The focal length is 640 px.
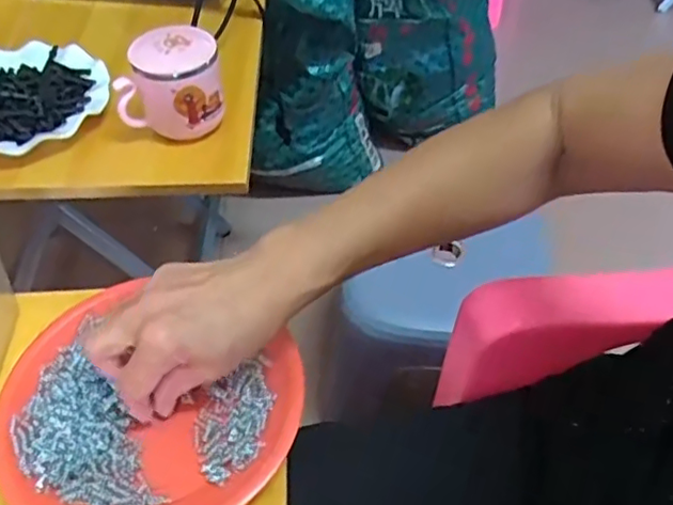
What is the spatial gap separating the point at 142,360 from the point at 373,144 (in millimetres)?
1022

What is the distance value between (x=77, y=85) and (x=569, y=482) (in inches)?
22.81

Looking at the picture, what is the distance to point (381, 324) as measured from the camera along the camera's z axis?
730 millimetres

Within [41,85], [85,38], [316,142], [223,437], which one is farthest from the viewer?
[316,142]

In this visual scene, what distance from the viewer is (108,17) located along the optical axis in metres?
0.814

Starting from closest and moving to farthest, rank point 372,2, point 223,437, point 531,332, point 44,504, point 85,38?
point 44,504, point 223,437, point 531,332, point 85,38, point 372,2

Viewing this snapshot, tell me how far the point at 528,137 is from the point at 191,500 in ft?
0.982

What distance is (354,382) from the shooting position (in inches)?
36.72

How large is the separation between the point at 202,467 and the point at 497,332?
23.0cm

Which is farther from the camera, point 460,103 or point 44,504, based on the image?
point 460,103

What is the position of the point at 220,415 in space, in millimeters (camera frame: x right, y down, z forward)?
(-78, 110, 427)

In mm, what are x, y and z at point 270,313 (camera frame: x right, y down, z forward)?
(-40, 37, 392)

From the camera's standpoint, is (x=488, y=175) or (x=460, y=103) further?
(x=460, y=103)

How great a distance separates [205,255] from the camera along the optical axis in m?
1.212

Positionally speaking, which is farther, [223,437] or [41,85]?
[41,85]

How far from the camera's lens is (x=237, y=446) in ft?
1.341

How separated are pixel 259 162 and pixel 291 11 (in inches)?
11.97

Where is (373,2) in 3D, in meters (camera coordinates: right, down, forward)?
(0.062, -0.422, 1.080)

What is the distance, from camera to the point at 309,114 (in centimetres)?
114.9

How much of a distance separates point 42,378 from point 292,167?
82.2 cm

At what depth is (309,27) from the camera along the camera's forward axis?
38.99 inches

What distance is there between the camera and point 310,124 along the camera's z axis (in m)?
1.164

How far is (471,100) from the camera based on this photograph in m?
1.304
